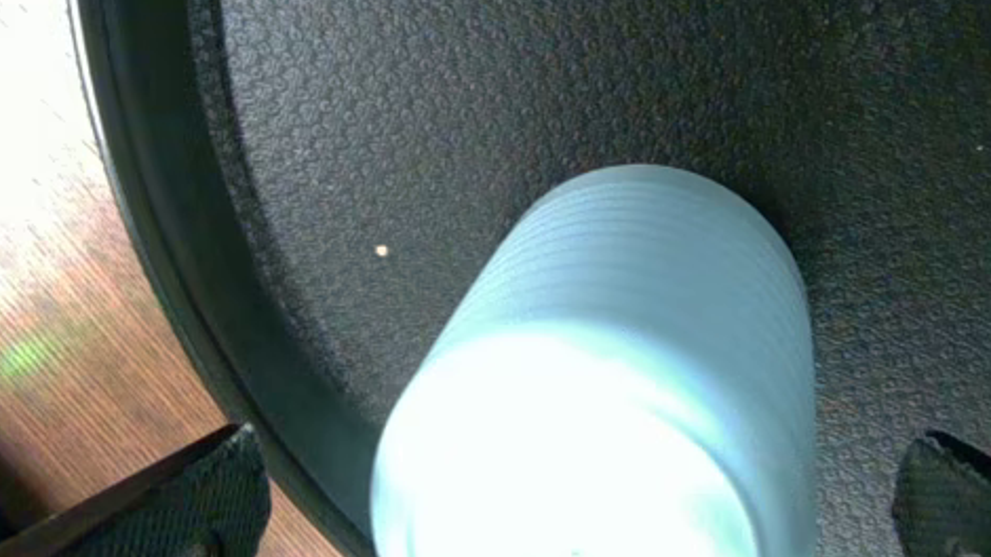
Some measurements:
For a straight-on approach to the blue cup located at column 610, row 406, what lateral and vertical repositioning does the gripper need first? Move the gripper 0.3 cm to the right and 1.9 cm up.
